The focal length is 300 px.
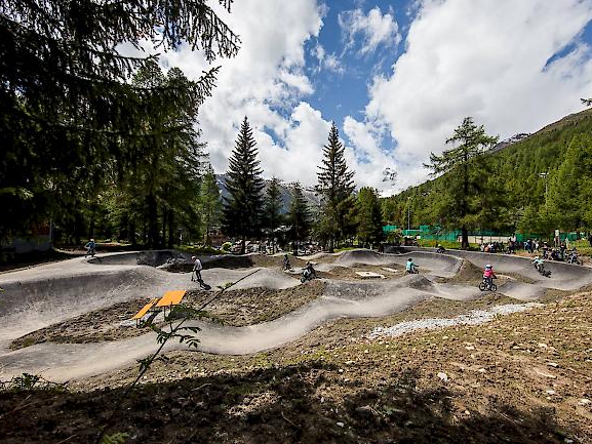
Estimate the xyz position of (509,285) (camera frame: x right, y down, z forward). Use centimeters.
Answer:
(1298, 386, 1798)

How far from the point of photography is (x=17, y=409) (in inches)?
142

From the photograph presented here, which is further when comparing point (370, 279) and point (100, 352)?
point (370, 279)

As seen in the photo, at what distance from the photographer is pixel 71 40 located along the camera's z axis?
4.68 metres

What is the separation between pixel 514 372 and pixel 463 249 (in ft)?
124

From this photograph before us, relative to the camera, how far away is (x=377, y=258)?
32.6m

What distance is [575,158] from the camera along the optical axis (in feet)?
134

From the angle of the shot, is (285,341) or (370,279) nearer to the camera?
(285,341)

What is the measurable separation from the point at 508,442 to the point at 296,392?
8.13 feet

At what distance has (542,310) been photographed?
32.0 feet

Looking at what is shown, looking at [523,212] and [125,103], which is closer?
[125,103]

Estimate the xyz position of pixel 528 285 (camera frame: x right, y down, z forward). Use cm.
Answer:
(1390, 379, 1760)

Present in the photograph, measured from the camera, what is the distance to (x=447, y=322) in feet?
37.6

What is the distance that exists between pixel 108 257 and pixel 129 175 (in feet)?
70.0

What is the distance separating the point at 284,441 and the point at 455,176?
42.1m

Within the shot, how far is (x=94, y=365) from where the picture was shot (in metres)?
8.73

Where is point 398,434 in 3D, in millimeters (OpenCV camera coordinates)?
(1087, 2241, 3162)

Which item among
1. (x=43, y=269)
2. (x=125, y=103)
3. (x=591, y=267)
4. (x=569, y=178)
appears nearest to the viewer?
(x=125, y=103)

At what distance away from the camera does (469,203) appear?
37808mm

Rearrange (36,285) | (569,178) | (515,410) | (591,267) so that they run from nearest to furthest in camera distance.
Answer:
(515,410), (36,285), (591,267), (569,178)

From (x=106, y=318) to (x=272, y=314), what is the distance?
7285 millimetres

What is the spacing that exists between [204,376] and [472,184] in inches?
1623

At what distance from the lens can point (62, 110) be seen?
4.67 metres
